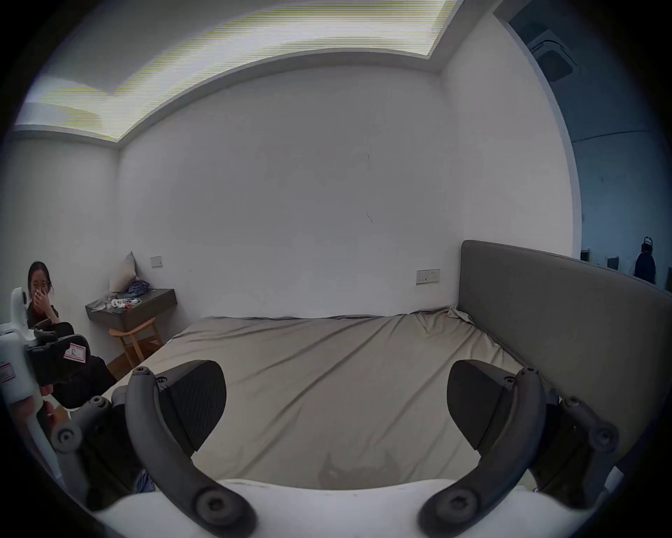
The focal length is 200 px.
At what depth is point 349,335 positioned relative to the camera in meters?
1.083

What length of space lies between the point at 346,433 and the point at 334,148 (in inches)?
55.72

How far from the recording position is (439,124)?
3.416 ft

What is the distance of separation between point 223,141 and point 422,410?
185.8cm

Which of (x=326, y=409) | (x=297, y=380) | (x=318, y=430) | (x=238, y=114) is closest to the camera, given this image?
(x=318, y=430)

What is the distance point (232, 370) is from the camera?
768 mm

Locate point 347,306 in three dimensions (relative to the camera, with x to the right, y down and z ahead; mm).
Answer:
(74, 244, 1307)

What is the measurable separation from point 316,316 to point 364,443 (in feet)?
3.063

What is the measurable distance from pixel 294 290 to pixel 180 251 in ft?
3.218

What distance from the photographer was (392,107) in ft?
3.382

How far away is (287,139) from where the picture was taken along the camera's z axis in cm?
109.1

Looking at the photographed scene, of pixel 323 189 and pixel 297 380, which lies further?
pixel 323 189

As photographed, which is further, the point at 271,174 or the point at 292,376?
the point at 271,174

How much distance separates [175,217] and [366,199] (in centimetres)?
144.4

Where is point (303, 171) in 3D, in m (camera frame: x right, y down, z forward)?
(-0.204, -0.610, 1.138)

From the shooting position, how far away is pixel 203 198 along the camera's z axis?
1.164 metres

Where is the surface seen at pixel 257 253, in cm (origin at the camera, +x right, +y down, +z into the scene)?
(-51.4, -10.6, 124.3)

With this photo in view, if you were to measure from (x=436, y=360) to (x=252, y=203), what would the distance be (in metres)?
1.370

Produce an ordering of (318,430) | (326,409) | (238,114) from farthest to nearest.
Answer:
(238,114) → (326,409) → (318,430)

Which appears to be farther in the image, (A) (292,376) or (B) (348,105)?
(B) (348,105)

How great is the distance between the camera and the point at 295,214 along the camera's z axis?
46.95 inches

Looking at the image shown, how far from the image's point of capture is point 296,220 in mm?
1199

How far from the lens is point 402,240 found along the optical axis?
3.994ft
